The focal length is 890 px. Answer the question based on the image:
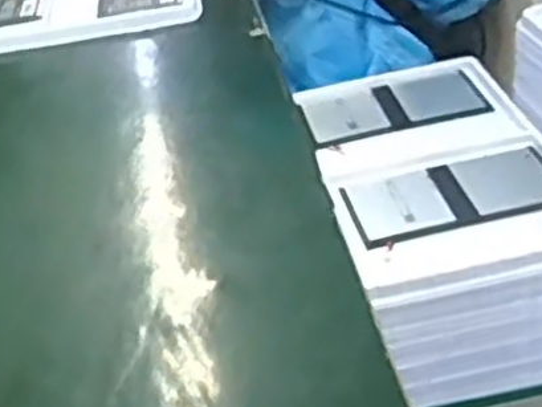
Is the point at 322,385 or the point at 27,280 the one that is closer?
the point at 322,385

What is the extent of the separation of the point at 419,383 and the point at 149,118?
305 millimetres

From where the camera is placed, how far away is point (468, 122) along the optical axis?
866 millimetres

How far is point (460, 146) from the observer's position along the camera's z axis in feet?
2.731

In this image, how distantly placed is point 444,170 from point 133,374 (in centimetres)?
39.0

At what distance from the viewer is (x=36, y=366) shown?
1.692 feet

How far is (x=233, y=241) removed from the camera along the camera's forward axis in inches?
24.12

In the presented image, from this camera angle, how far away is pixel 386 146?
2.771 feet

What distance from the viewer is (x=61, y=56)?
0.862 metres

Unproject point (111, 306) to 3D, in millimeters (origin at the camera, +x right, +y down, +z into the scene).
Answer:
(-101, 65, 556)

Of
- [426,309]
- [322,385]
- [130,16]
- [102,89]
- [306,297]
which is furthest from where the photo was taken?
[130,16]

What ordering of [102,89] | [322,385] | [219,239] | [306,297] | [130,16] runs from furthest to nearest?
[130,16]
[102,89]
[219,239]
[306,297]
[322,385]

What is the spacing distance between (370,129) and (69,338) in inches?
17.01

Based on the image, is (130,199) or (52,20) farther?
(52,20)

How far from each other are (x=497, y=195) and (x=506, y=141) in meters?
0.090

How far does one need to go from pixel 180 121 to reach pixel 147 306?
220mm

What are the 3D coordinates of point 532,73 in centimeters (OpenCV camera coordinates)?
(25.6, -12.8, 91.0)

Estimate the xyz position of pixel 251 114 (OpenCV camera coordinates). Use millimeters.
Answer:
(-17, -73, 737)

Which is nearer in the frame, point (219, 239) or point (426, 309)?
point (219, 239)

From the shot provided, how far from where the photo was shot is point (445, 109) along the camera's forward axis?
0.893 metres

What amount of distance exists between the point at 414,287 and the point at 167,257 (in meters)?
0.197

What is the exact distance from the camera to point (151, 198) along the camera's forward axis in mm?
642

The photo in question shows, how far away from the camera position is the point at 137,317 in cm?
54.2
